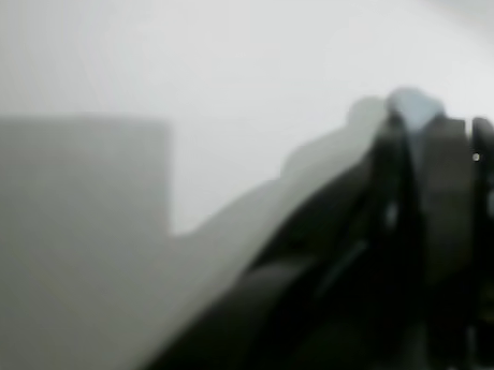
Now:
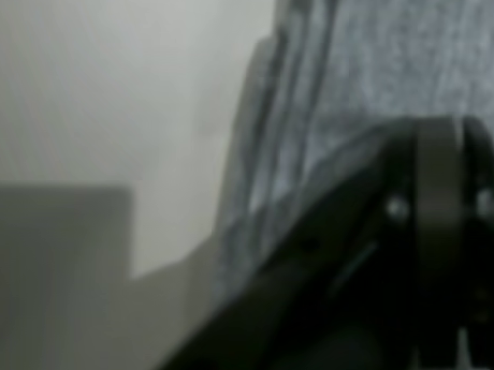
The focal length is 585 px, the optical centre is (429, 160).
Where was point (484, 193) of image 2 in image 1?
on the gripper
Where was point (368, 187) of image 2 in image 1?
on the gripper
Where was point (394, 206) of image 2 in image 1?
on the gripper
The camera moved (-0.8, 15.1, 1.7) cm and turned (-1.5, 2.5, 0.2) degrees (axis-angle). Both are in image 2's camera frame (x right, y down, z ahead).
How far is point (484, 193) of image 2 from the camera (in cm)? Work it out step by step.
Same point in image 1: it moves with the camera, so can't triangulate
Depth ≈ 9.6 cm
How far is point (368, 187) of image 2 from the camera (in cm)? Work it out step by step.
Same point in image 1: it moves with the camera, so can't triangulate
Depth ≈ 9.7 cm
